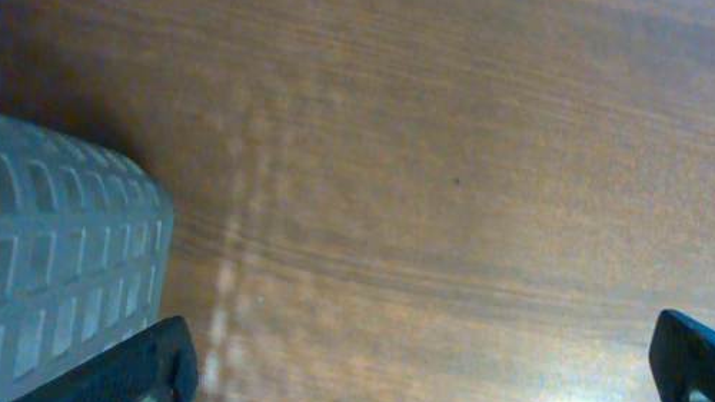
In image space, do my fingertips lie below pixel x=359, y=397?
No.
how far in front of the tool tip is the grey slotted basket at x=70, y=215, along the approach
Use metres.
The grey slotted basket at x=70, y=215 is 0.122 m ahead.
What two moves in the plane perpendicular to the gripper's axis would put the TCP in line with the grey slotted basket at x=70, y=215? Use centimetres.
The gripper should go 17.3 cm to the left and 4.4 cm down.
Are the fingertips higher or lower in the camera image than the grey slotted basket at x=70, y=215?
In the camera image, the fingertips appear lower than the grey slotted basket at x=70, y=215.
